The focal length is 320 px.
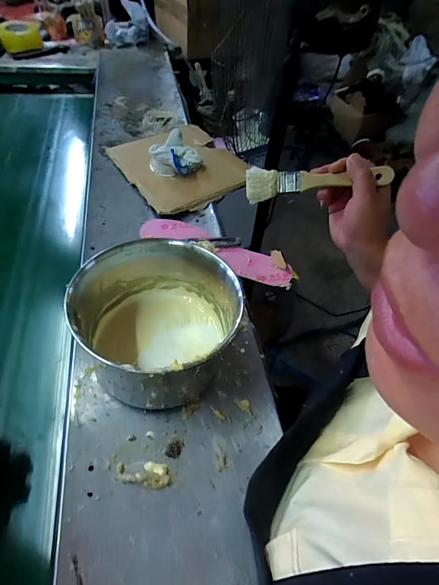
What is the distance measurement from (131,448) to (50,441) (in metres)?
0.117

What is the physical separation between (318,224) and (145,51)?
1146 millimetres

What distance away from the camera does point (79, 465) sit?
0.311 metres

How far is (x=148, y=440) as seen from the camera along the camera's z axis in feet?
1.123

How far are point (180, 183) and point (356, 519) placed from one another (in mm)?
575

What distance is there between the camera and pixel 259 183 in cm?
36.9

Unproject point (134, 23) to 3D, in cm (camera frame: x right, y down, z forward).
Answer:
(-32.5, -102.8, 121.5)

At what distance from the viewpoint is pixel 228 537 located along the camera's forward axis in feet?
0.978

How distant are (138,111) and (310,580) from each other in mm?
981

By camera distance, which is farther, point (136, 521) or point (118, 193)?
point (118, 193)

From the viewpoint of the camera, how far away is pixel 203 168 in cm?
65.3

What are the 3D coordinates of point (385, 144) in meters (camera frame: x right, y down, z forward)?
(1.186, -1.060, 2.282)

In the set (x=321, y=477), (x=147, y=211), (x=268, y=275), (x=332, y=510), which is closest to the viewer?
(x=332, y=510)

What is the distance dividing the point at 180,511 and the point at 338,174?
387 millimetres

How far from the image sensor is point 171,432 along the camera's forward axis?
352 mm

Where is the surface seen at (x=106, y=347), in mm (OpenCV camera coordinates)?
(-151, 74, 427)

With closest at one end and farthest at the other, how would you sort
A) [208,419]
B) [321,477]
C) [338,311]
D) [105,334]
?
[321,477], [208,419], [105,334], [338,311]

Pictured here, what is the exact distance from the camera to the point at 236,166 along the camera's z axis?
676mm

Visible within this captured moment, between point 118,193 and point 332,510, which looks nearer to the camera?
point 332,510

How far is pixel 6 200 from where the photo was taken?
28.18 inches

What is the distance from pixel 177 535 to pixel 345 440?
0.600 feet

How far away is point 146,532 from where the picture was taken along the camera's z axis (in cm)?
29.0
